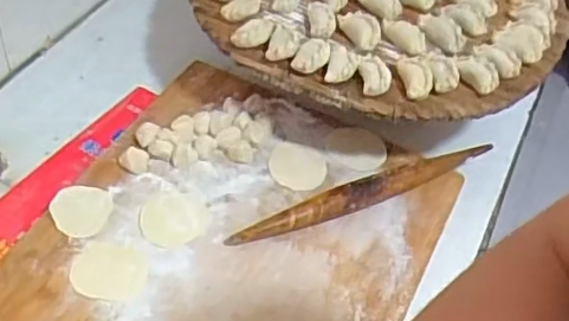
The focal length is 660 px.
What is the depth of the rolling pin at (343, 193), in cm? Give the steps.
Edges: (227, 246), (489, 144)
Actual size: about 30.8 cm
Apparent size = sqrt((489 - 227)^2 + (246 - 144)^2) = 281 px
Distance from the camera = focal length * actual size / apparent size = 660 * 30.8 / 281 = 72.3 cm
